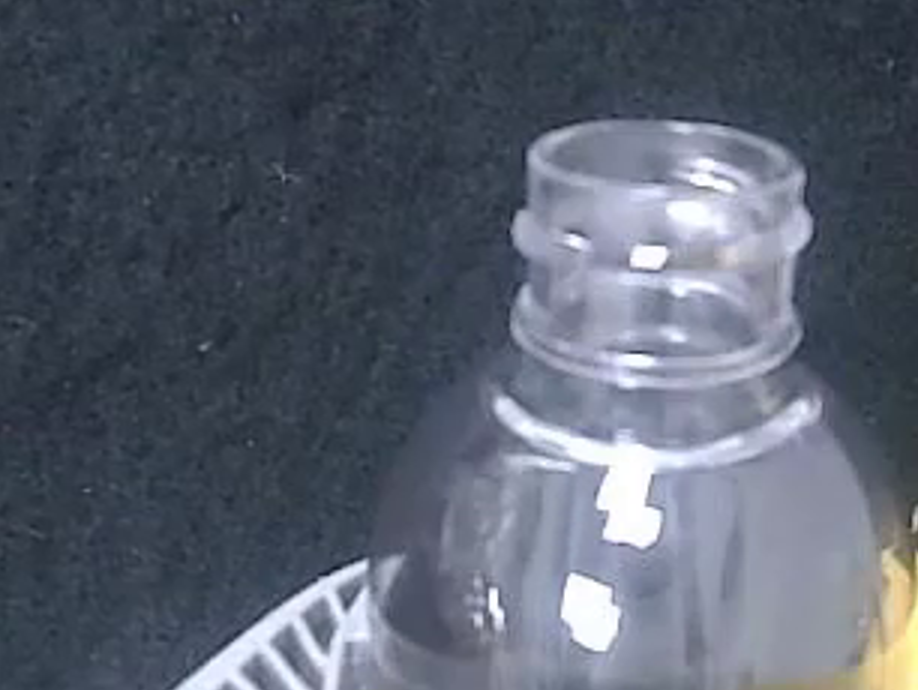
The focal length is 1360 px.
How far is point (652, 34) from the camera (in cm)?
19.9
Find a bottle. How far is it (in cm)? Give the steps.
Pixel: (646, 562)
Opposite edges: (373, 633), (904, 633)
Size in the image = 904 - 373 = 531 px
Real size ≈ 4.2 cm
Depth = focal length × real size / size in the image = 1360 × 4.2 / 531 = 10.8 cm
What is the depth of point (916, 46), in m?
0.202
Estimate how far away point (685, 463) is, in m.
0.104
